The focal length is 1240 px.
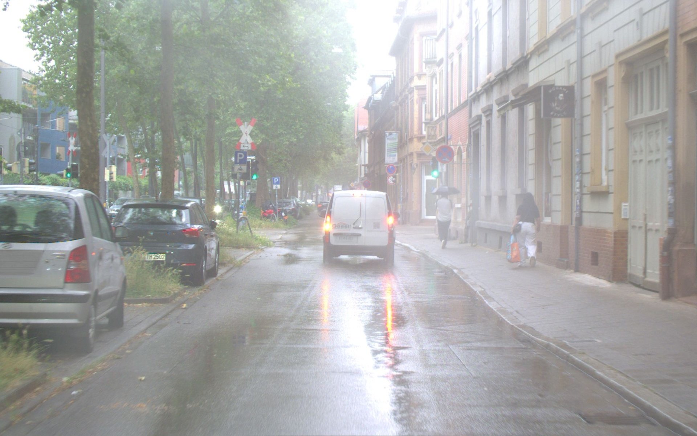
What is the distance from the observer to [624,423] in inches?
343

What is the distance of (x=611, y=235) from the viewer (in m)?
21.2

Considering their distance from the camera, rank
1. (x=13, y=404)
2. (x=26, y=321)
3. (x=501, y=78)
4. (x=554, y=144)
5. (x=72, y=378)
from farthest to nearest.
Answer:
(x=501, y=78) > (x=554, y=144) > (x=26, y=321) > (x=72, y=378) > (x=13, y=404)

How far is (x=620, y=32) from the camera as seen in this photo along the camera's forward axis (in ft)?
68.5

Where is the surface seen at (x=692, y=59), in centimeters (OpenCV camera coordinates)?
(460, -204, 1654)

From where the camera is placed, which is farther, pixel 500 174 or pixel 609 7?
pixel 500 174

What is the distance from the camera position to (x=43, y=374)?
9503mm

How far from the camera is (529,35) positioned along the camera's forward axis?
31.0 m

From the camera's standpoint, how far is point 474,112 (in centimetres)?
4349

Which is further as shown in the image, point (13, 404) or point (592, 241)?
point (592, 241)

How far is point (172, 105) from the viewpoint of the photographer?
27.3 m

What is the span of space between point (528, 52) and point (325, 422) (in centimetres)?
2407

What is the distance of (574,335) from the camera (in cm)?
1417

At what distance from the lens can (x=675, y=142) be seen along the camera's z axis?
18185mm

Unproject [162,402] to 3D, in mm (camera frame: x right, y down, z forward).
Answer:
(-1363, 1394, 9245)

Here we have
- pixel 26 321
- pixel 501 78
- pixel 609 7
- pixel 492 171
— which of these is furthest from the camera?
pixel 492 171

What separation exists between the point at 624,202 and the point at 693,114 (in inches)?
158

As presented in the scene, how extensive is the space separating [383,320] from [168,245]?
10187 mm

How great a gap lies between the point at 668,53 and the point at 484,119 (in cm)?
2073

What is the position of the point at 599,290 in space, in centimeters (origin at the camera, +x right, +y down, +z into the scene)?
(402, 121, 1976)

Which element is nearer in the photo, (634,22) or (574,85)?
(634,22)

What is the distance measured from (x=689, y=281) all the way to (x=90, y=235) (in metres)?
8.58

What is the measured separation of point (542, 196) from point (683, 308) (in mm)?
10543
